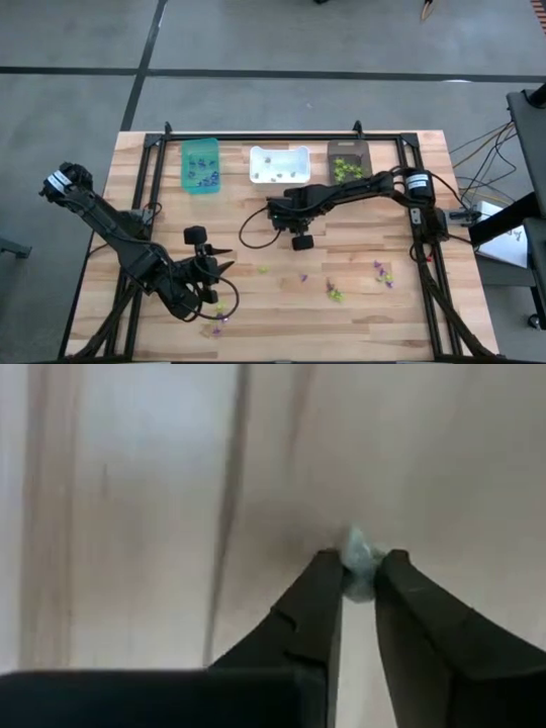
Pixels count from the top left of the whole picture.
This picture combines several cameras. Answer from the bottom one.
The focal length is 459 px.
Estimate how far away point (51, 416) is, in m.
0.099
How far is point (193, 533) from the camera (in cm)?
10.8
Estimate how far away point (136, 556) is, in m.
0.108
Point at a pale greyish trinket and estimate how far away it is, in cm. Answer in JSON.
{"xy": [357, 548], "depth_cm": 11.2}
